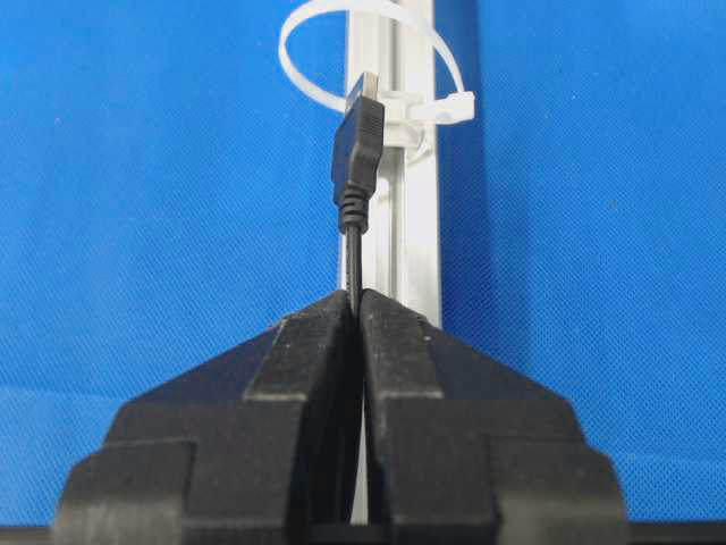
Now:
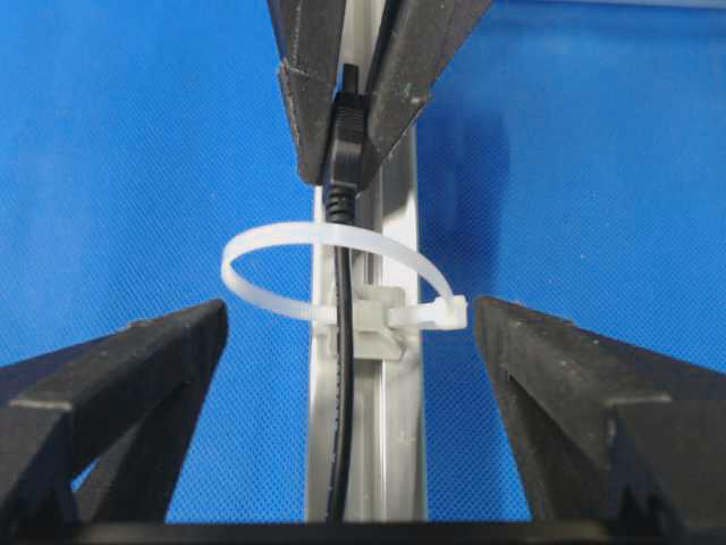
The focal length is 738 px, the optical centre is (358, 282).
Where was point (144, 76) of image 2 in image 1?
out of view
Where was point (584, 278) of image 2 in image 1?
[576, 115]
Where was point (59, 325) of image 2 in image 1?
[133, 140]
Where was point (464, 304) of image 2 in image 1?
[472, 98]
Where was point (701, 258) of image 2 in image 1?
[677, 101]
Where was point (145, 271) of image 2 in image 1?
[204, 101]
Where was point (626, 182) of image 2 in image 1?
[614, 41]
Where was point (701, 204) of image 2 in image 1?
[679, 60]
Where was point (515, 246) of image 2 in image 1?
[517, 89]
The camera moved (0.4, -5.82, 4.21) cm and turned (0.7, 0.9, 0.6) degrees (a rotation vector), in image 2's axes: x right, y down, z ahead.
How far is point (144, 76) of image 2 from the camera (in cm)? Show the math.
Same point in image 1: out of view, so can't triangulate
Depth by eye ≈ 25.6 cm
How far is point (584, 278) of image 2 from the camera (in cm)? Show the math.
Same point in image 1: (576, 115)
Lens distortion: small
Corrected for the turn = (576, 115) rotated by (-0.7, -0.9, -0.6) degrees = (561, 123)
Disparity in y = 123 - 278 = -155 px
Pixels from centre = 123 - 282 = -159 px
Depth = (focal length × move down - pixels from centre × move ahead) / disparity = (738 × (-5.82) - (-159) × 4.21) / (-155) = (-4295.16 - (-669.39)) / (-155) = -3625.77 / (-155) = 23.4 cm
